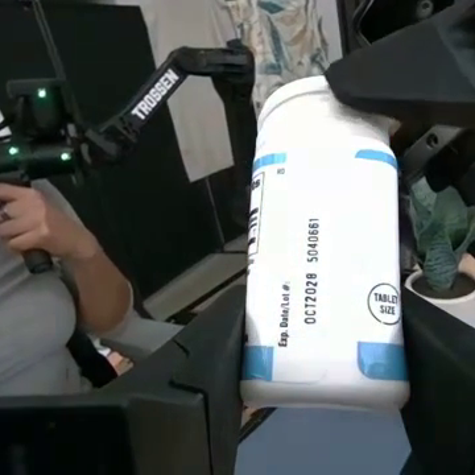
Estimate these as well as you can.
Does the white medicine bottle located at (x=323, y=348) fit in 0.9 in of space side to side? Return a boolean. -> False
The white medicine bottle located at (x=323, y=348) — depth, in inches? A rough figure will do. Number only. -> 3
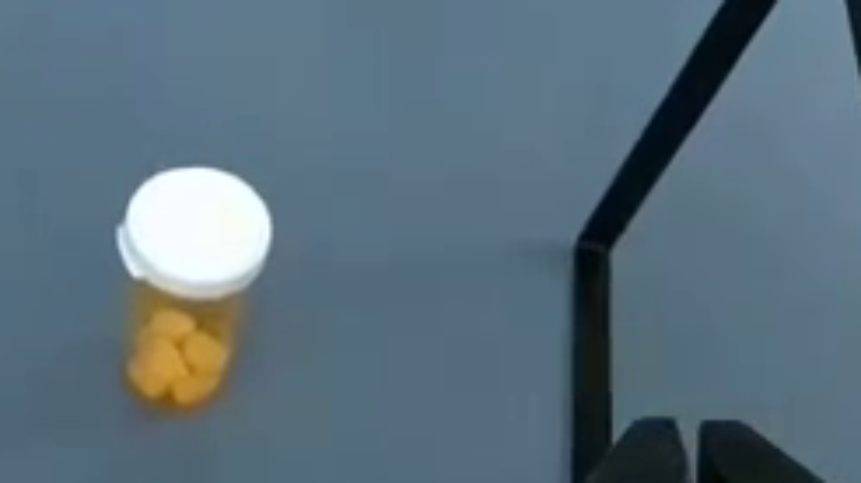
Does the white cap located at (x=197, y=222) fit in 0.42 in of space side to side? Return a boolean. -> False
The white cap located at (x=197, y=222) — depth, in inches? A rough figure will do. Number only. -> 8
